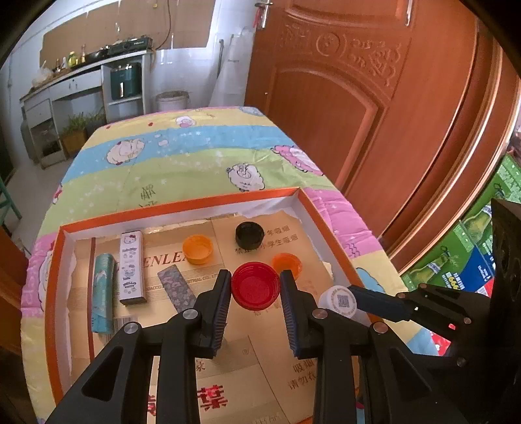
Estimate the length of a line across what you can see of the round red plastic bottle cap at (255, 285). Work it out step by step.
Actual span ≈ 3.1 cm
Endpoints: (255, 261), (255, 311)
Span in the image = 311 − 261 = 50 px
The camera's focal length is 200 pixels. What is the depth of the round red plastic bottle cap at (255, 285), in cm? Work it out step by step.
Distance from the camera = focal length × actual span / span in the image = 200 × 3.1 / 50 = 12.4 cm
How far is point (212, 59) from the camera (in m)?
1.42
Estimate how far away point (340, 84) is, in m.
0.47
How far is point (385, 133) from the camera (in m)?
0.43
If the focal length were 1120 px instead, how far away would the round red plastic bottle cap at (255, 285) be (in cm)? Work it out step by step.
Distance from the camera = focal length × actual span / span in the image = 1120 × 3.1 / 50 = 69.4 cm
